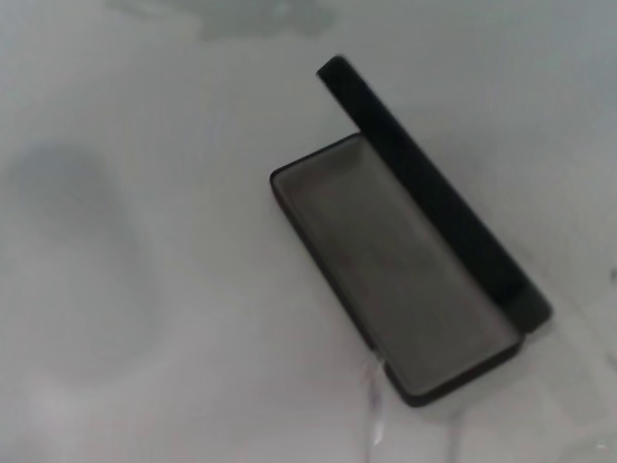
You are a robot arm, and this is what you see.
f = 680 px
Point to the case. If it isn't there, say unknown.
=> (411,267)
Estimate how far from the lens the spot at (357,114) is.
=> 12.9 inches
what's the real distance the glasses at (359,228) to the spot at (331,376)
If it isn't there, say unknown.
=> unknown
